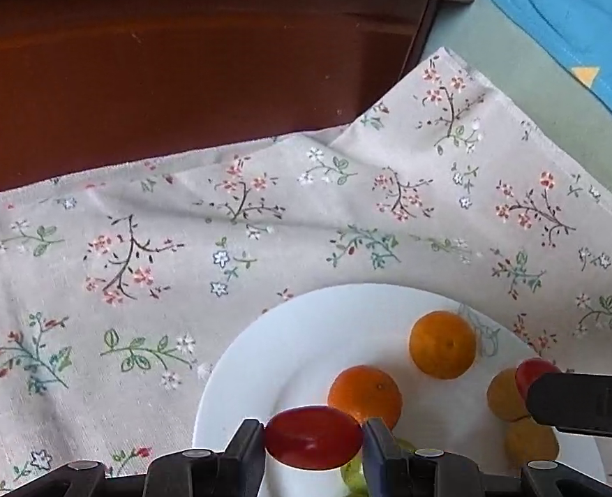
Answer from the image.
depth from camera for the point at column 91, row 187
The point at column 91, row 187 sits about 29.0 centimeters away.
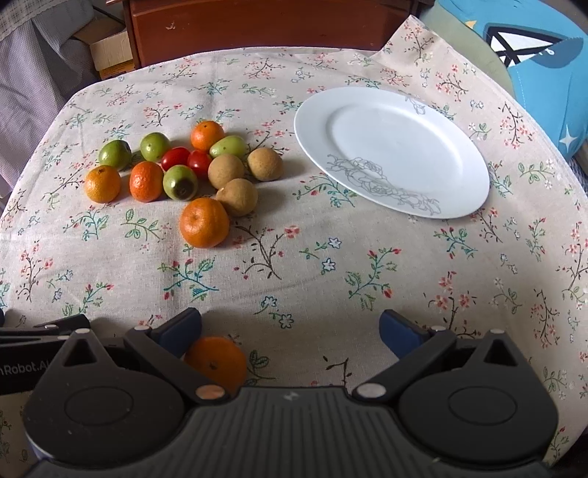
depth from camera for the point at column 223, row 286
The point at column 223, row 286 sits about 16.6 centimeters away.
